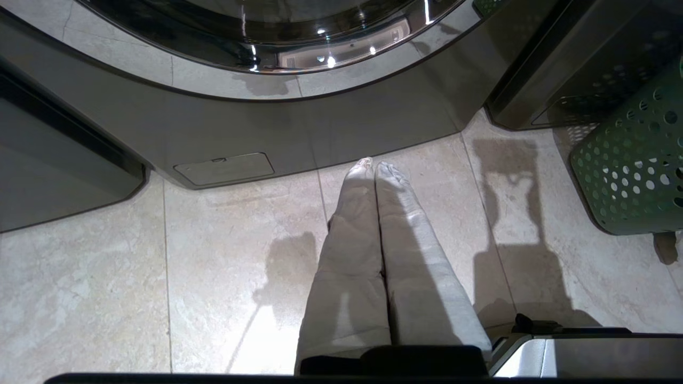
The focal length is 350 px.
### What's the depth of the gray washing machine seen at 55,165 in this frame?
Close to 54.7 cm.

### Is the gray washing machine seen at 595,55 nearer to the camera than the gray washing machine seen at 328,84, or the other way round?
The gray washing machine seen at 328,84, by the look of it.

